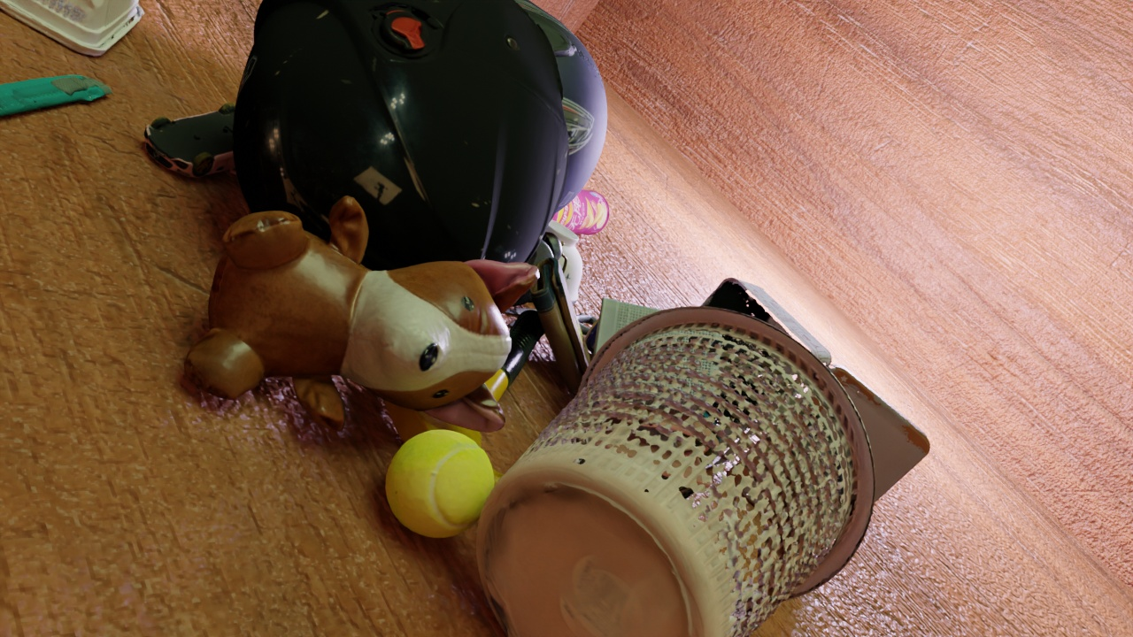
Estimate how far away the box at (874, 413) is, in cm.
85.9
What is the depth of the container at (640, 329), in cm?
74.5
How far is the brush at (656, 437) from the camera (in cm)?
72.6
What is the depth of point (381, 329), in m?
0.443
